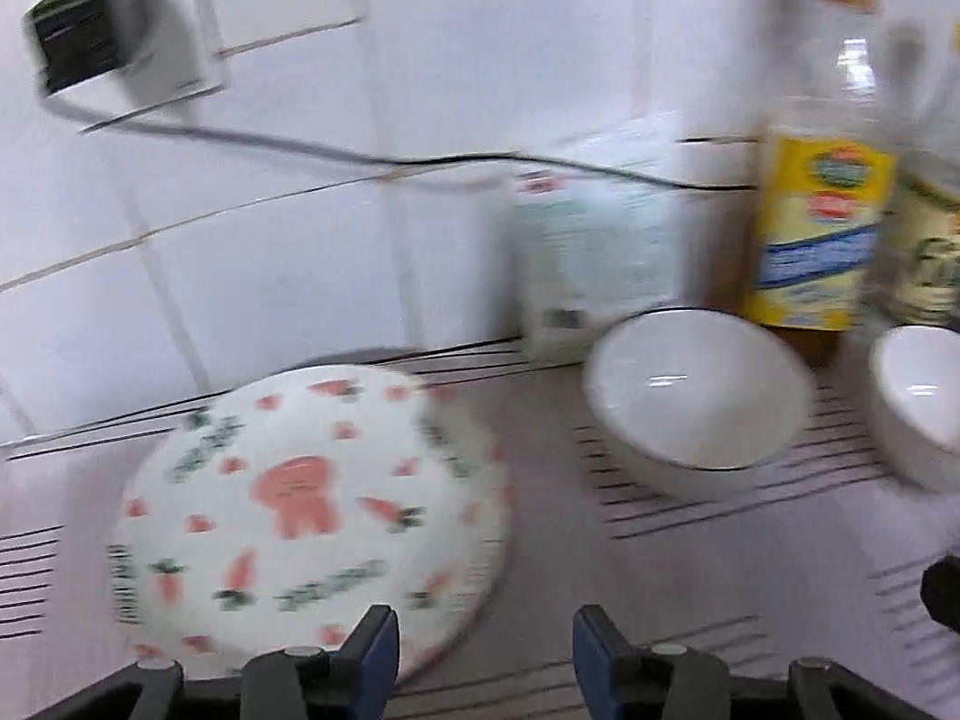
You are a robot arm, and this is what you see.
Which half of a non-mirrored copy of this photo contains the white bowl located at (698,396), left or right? right
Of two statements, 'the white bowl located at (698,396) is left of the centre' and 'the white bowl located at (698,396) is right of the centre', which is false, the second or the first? the first
